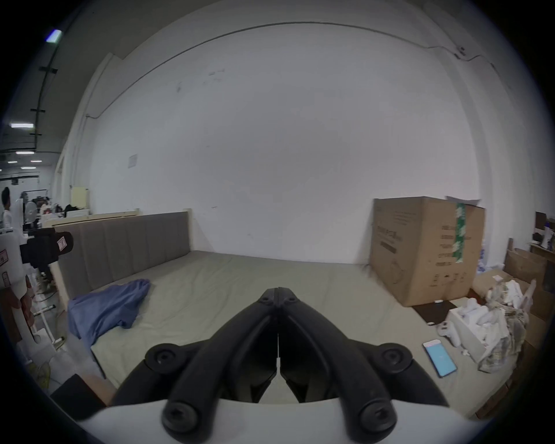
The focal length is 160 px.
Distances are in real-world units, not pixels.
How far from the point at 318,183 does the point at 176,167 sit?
1342 millimetres

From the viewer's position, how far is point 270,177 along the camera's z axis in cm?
122.1

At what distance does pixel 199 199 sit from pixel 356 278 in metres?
1.383

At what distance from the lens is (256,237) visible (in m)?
1.289

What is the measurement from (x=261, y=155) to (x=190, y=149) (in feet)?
2.382

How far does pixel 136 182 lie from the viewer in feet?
4.940

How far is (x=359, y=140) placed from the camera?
3.470ft

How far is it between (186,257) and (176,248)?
0.115 meters

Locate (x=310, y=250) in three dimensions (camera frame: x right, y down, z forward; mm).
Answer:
(248, 212, 1220)

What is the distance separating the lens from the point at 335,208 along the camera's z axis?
3.789 feet

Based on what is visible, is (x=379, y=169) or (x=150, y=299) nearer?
(x=150, y=299)

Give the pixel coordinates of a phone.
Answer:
(439,358)

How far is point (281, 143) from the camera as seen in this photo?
117.6 centimetres

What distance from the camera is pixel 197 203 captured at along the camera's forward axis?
1.362 metres

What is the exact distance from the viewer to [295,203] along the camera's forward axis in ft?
3.957

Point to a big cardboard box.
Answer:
(426, 248)

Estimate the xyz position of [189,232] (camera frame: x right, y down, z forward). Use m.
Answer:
(-0.797, 0.090, 1.347)

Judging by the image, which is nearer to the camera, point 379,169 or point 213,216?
point 379,169
